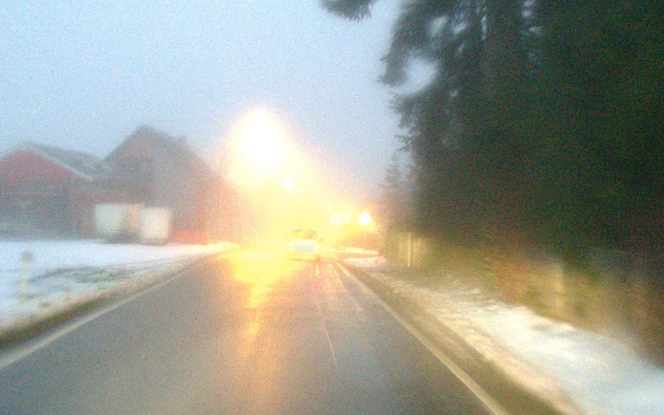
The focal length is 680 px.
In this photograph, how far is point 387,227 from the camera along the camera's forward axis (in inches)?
1257

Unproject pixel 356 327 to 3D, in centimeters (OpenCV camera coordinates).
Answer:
(114, 535, 3167)

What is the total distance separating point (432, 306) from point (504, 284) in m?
1.30

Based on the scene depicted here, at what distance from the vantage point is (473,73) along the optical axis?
59.0 feet

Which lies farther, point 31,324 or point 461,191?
point 461,191

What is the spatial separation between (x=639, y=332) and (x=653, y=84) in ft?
7.87

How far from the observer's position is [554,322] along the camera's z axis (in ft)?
30.9

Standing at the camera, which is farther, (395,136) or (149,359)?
(395,136)

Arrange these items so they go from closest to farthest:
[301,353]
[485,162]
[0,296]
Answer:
[301,353] < [0,296] < [485,162]

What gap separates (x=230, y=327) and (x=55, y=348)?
2469mm

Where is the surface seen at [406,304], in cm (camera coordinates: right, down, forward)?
(138, 170, 1255)

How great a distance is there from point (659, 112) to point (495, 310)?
475cm

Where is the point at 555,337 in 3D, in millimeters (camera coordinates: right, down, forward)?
(2665, 1474, 8118)

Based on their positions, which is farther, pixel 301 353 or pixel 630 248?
pixel 301 353

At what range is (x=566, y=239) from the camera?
8.92 metres

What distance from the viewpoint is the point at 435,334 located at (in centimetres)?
934

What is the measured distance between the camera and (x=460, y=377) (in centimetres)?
670

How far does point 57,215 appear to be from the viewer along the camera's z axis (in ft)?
169

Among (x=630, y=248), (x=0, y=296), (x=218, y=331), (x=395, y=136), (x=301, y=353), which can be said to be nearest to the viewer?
(x=630, y=248)

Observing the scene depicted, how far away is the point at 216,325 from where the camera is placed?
31.7 ft

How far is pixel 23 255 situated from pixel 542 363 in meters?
8.21

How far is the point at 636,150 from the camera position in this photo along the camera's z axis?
286 inches

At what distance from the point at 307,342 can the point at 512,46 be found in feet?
17.9
